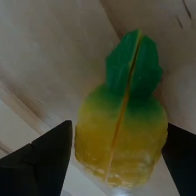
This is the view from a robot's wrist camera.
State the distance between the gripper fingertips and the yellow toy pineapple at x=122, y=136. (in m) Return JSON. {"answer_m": 0.032}
